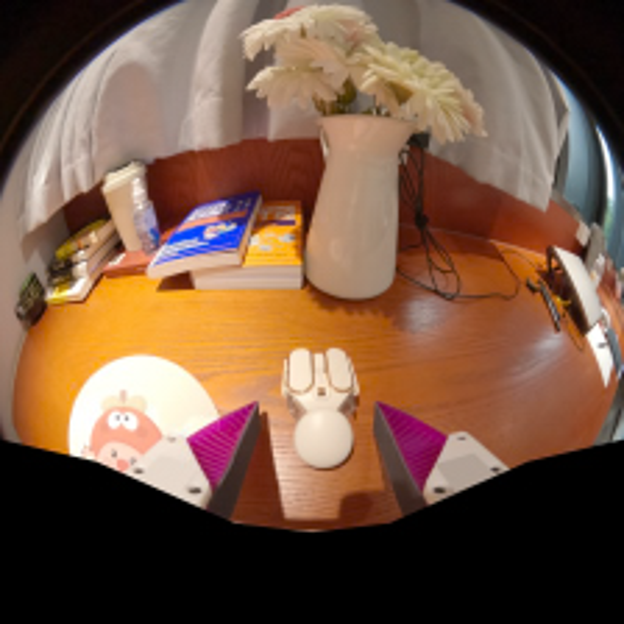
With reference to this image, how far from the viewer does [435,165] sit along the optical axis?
376 millimetres

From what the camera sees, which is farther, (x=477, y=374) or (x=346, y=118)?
(x=477, y=374)

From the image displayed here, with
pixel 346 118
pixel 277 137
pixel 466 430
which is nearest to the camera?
pixel 346 118

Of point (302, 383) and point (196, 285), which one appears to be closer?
point (302, 383)

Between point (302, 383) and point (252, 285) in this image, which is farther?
point (252, 285)

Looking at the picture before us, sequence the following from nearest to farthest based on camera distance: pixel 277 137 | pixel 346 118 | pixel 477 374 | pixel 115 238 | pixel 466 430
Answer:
pixel 346 118, pixel 466 430, pixel 477 374, pixel 277 137, pixel 115 238

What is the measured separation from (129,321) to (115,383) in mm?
101

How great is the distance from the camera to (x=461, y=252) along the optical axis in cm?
42.6

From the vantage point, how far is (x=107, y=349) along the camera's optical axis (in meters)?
0.23

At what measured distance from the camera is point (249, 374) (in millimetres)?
230

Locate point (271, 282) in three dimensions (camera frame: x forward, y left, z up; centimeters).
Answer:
(31.1, 5.3, 3.7)

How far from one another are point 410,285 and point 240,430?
0.30 meters

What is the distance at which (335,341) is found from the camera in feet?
0.86

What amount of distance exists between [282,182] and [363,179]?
0.25 meters

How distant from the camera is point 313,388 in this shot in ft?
0.62

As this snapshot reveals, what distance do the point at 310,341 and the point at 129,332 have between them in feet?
0.79

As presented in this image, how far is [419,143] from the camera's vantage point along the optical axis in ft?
0.77

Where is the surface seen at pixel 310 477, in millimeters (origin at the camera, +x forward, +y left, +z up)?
(163, 2, -134)

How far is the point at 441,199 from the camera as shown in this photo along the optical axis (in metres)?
0.43

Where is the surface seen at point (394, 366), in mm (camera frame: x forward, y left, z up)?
(241, -85, -58)

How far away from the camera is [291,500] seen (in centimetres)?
14.8

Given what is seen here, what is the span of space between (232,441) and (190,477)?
3.8 cm

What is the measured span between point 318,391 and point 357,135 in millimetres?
228
